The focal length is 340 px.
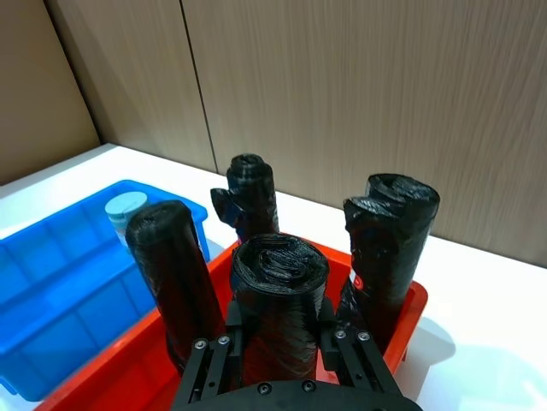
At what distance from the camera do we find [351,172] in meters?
0.452

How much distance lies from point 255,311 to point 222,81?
0.449 m

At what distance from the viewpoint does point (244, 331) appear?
14.5cm

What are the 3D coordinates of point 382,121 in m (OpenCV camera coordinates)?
(0.128, -0.099, 0.391)

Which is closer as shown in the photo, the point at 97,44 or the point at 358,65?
the point at 358,65

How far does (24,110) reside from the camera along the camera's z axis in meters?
0.696

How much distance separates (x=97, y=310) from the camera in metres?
0.309

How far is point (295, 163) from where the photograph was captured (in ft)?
1.657

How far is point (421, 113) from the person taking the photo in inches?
14.16

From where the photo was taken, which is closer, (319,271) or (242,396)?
(242,396)

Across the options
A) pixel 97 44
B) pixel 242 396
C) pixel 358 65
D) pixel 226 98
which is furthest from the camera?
pixel 97 44

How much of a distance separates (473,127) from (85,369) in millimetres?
397

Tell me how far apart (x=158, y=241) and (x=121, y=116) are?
63.9 centimetres

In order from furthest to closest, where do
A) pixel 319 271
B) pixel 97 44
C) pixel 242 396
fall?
pixel 97 44, pixel 319 271, pixel 242 396

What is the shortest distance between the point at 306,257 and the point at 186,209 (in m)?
0.103

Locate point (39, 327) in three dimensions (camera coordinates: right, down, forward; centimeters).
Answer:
(-18.7, 9.8, 26.9)

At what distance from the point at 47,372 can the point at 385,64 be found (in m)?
0.436

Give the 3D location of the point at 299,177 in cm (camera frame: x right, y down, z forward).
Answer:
(4.2, -4.3, 51.4)

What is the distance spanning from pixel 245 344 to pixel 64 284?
1.175 ft

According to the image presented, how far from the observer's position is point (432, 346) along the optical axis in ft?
0.976

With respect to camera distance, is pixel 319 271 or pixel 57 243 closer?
pixel 319 271

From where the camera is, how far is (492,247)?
38.4 centimetres

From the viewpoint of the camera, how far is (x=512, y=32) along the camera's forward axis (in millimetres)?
283
